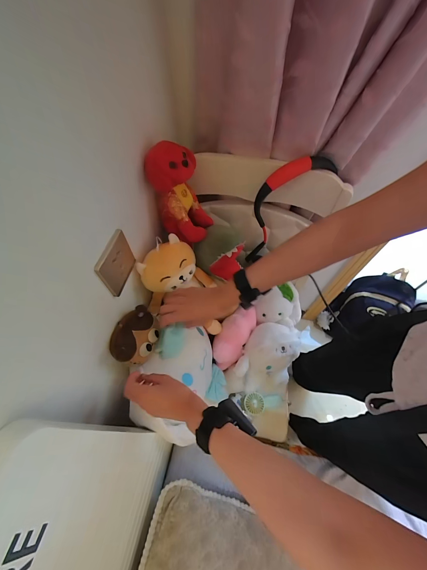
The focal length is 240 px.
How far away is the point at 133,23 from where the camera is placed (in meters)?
0.546

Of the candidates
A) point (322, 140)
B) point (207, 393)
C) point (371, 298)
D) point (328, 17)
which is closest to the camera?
point (328, 17)

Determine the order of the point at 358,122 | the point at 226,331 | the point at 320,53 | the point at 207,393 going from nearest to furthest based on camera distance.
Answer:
the point at 320,53
the point at 358,122
the point at 207,393
the point at 226,331

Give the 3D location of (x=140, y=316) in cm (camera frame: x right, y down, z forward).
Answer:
(-14.1, 6.2, 46.9)

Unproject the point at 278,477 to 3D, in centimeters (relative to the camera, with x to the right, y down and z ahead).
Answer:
(6.8, 20.2, 25.3)

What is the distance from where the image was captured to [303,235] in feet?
1.210

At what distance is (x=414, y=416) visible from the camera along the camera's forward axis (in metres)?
0.318

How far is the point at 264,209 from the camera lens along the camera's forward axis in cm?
59.6

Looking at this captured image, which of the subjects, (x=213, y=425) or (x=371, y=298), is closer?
(x=213, y=425)

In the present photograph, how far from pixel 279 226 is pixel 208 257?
21.8 cm

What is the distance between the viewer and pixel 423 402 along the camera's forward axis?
1.002 feet

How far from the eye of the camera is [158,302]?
58.0 centimetres

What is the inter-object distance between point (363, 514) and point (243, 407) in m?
0.534

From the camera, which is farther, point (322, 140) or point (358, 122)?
point (322, 140)

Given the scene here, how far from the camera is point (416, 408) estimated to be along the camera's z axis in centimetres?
31.1

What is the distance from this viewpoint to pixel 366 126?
1.341ft

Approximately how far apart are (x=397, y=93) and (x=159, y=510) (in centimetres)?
81.6

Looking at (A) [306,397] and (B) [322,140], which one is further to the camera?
(A) [306,397]

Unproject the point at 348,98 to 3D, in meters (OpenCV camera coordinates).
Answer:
(0.219, -0.302, 0.391)

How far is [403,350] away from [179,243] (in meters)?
0.431

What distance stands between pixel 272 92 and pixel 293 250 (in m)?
0.264

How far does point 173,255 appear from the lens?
1.612 ft

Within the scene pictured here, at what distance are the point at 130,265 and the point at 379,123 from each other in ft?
1.600
